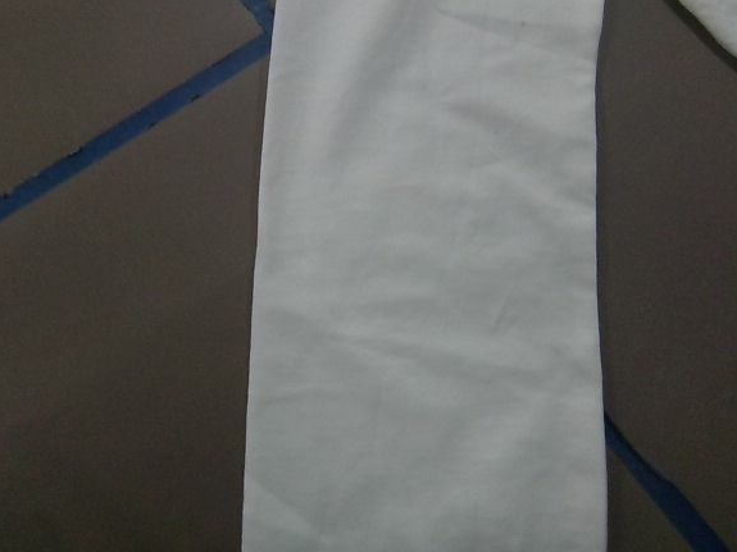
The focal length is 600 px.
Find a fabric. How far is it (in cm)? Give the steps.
Pixel: (424, 411)
Opposite edges: (258, 244), (594, 244)
Apparent size = 594 - 258 = 336 px
Actual size ≈ 12.7 cm
Depth = focal length · actual size / apparent size = 600 · 12.7 / 336 = 22.7 cm
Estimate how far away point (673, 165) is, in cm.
23.9
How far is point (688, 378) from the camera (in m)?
0.217
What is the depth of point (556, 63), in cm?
24.6
